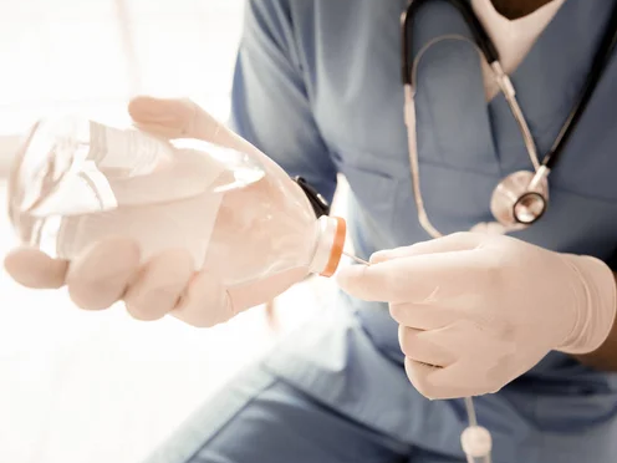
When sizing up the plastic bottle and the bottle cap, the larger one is the plastic bottle.
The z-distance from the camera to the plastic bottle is 0.563 m.
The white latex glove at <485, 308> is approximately 0.097 m in width.
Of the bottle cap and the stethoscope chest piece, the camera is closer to the bottle cap.
